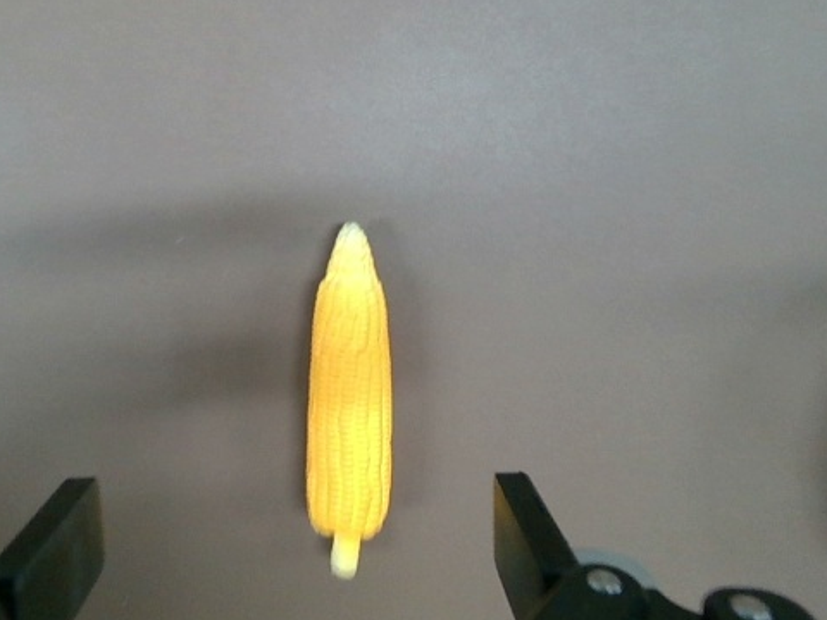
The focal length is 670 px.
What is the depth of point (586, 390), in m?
0.402
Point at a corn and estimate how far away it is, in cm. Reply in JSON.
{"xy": [348, 465], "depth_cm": 36.7}
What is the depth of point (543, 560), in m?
0.114
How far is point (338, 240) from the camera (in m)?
0.380
